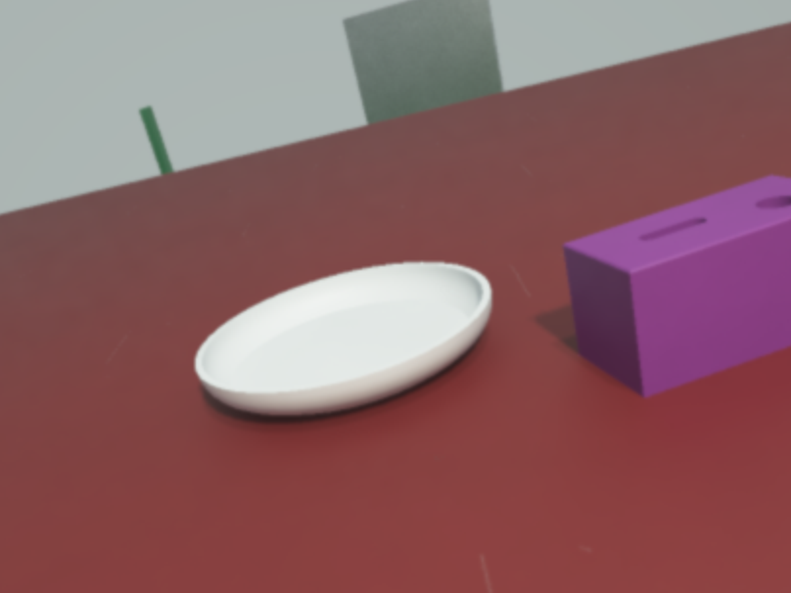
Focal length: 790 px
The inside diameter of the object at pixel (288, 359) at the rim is 10.0 cm.
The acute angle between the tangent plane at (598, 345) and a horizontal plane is 90°.
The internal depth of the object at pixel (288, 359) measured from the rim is 1.2 cm.
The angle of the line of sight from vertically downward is 71°.
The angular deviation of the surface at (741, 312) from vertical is 0°.
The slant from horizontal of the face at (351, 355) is 0°.
